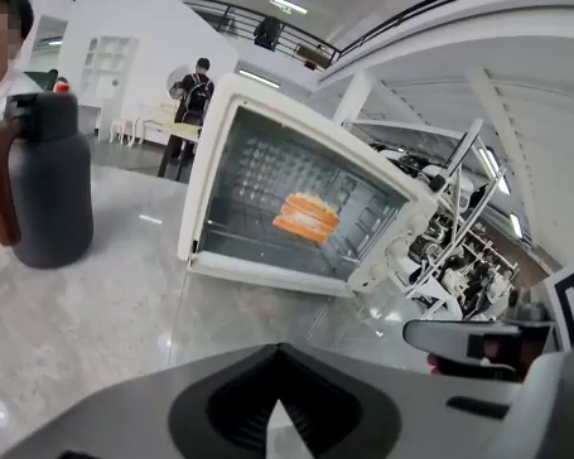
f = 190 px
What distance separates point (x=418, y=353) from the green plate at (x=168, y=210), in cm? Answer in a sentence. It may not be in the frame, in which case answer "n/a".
n/a

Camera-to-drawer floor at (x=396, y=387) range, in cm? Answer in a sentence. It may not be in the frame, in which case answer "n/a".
n/a

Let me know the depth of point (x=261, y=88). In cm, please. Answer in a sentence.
The distance from the camera to point (x=261, y=88) is 17.6 cm.

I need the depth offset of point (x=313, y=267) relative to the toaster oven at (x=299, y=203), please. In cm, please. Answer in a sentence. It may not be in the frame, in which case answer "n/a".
From the camera, point (x=313, y=267) is more distant than the toaster oven at (x=299, y=203) by 9.3 cm.

